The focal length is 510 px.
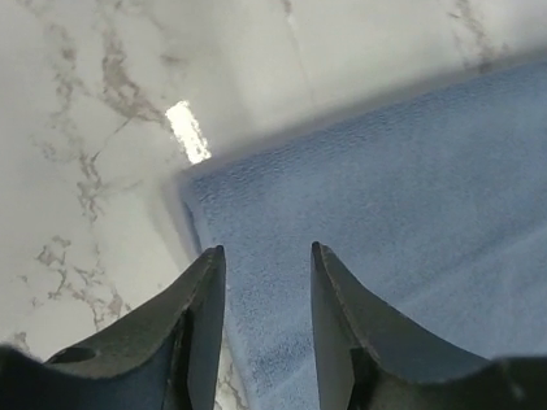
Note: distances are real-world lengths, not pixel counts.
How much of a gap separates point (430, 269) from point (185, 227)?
0.13 m

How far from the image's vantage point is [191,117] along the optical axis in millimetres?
194

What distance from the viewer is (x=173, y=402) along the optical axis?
0.07 m

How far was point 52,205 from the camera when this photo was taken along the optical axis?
179 millimetres

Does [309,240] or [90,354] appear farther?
[309,240]

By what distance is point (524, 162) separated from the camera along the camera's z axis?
0.898 ft

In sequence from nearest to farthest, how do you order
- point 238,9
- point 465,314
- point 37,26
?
point 37,26
point 238,9
point 465,314

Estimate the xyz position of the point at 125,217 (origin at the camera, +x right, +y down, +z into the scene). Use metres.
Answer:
(-0.056, 0.005, 0.191)

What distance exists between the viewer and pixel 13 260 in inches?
6.96

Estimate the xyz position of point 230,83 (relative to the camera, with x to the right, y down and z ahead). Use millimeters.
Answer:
(-17, -47, 198)

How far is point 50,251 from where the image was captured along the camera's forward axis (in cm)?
18.2

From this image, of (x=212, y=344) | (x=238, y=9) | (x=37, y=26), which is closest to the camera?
(x=212, y=344)

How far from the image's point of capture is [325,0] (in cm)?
20.8

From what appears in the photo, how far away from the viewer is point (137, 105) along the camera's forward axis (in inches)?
7.22

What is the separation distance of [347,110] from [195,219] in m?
0.08

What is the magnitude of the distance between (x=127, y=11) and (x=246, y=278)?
11.2 centimetres

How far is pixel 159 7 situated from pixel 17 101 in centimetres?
5.8

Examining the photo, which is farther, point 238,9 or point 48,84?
point 238,9

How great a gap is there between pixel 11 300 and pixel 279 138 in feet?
0.39

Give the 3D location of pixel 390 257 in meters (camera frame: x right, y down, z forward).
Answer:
(0.056, 0.025, 0.246)

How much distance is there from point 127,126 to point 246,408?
14.1cm

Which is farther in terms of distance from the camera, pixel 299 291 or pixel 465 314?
pixel 465 314

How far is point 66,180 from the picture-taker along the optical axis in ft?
0.59
